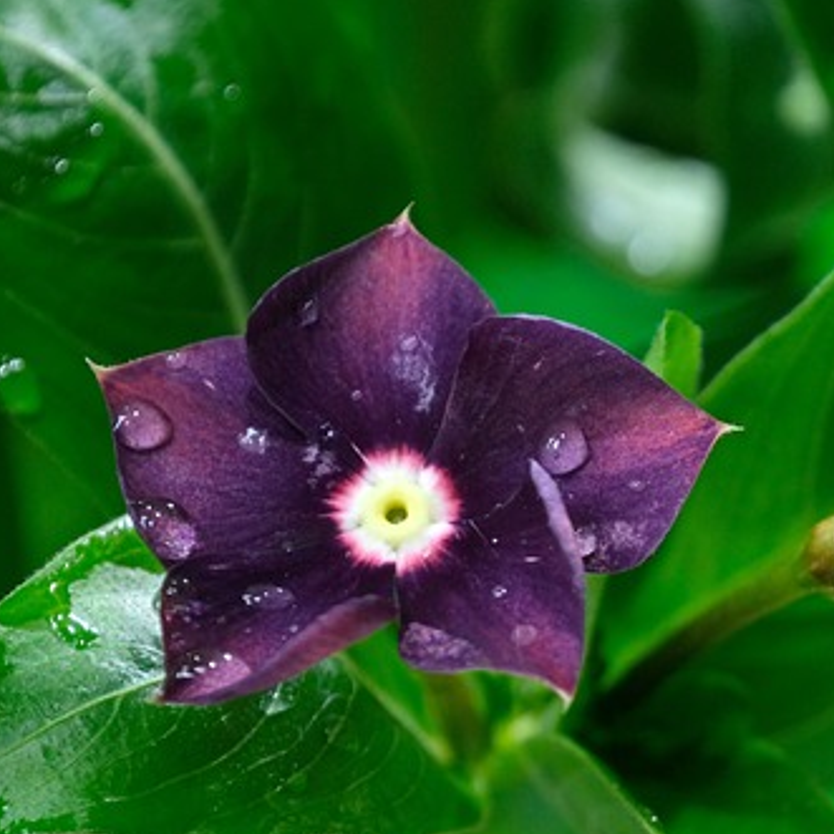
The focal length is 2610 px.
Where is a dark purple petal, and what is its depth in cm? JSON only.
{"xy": [573, 434], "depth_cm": 17.0}
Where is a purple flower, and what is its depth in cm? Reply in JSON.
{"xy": [391, 474], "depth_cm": 17.8}
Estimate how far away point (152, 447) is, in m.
0.168
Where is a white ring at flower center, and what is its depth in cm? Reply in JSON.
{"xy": [396, 510], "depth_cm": 17.5}
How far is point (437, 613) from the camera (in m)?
0.169
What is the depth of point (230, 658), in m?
0.164
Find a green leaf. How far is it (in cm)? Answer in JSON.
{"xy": [132, 749], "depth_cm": 17.6}
